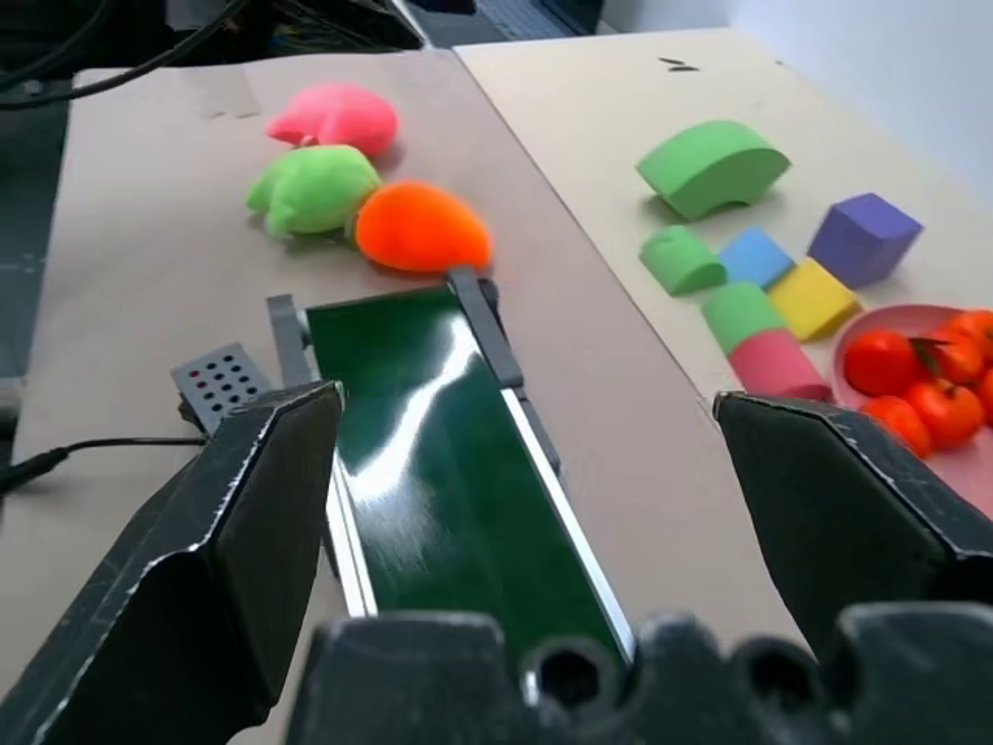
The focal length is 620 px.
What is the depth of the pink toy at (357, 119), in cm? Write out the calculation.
Real size: about 9.5 cm
Endpoints: (286, 108), (398, 126)
Size in the image = sqrt((398 - 286)^2 + (126 - 108)^2) = 113 px
Distance from the camera = focal length * real size / size in the image = 620 * 9.5 / 113 = 52.1 cm
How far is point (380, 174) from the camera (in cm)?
53.6
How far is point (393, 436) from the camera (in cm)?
28.0
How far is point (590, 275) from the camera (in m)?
0.47
